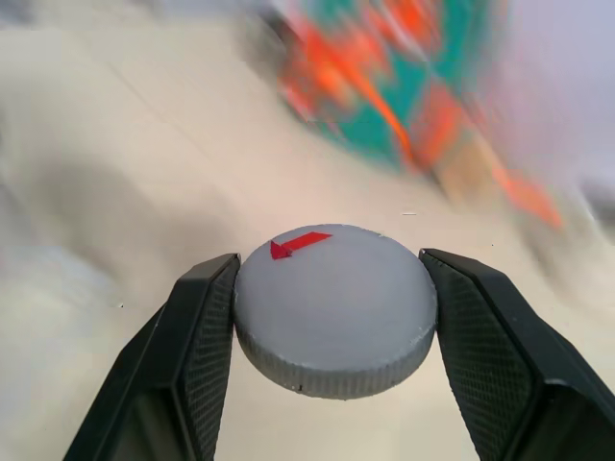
From where the camera sits, does point (x=382, y=108) lie nearer than point (x=219, y=300)?
No.
Between point (x=530, y=276) and point (x=348, y=330), which is further from where the shot was taken?
Point (x=530, y=276).
So how far away from us is point (x=302, y=253) in this picture? [millimetres]
95mm.
Camera distance of point (x=285, y=321)? [millimetres]
79mm.
Point (x=260, y=293) is how far from the camera? [millimetres]
86mm.
